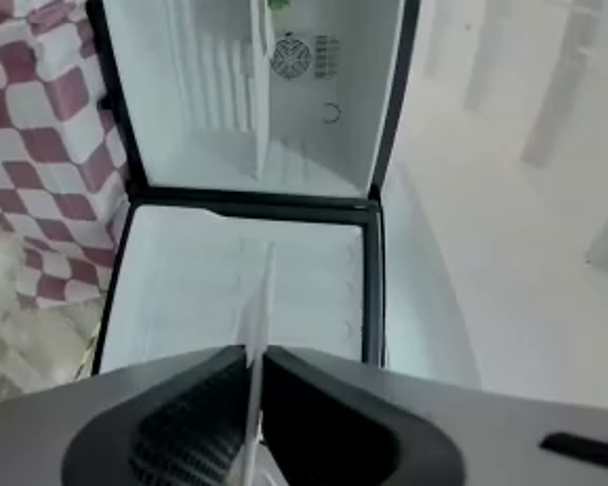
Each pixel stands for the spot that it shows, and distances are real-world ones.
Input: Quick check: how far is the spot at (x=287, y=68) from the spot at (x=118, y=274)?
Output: That's roughly 49.5 centimeters.
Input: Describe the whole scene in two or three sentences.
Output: A gripper with black fingers is in front of an open white compartment that has dark edges and looks like a small fridge. A round grille is visible on an inside wall, and a thin white item stands out from between the fingers. A red and white checkered cloth is on the left, with a pale, glossy surface on the right.
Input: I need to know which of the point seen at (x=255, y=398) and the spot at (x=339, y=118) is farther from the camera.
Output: The spot at (x=339, y=118) is further.
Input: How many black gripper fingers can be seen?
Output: Two fingers
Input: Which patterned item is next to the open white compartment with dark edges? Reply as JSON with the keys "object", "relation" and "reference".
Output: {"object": "red and white checkered cloth", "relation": "next to", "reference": "open white compartment with dark edges"}
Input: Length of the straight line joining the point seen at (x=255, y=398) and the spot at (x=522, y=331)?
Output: My estimate is 243.3 centimeters.
